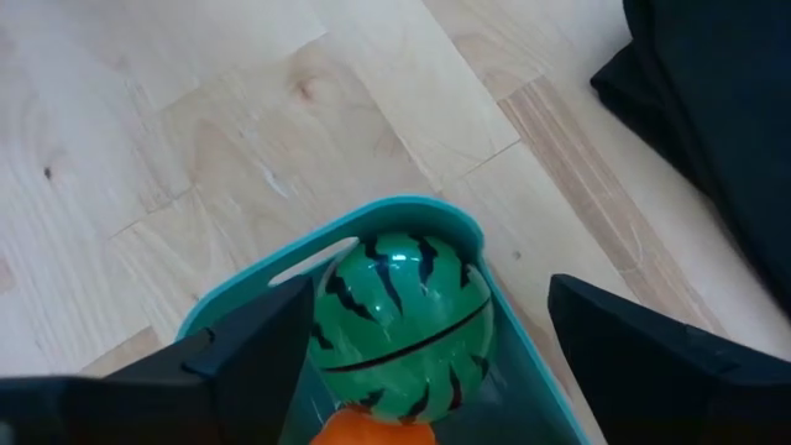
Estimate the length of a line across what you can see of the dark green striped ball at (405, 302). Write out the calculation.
True size ≈ 5.1 cm
Edges: (390, 421), (414, 235)
Size in pixels = √((414 − 390)² + (421 − 235)²) = 188 px
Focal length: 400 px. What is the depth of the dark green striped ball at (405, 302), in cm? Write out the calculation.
Depth = focal length × true size ÷ size in pixels = 400 × 5.1 ÷ 188 = 10.9 cm
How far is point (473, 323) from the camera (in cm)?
10.8
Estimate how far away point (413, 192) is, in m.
0.170
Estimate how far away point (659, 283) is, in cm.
15.9
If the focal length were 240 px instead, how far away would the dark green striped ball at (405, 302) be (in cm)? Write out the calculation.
Depth = focal length × true size ÷ size in pixels = 240 × 5.1 ÷ 188 = 6.5 cm
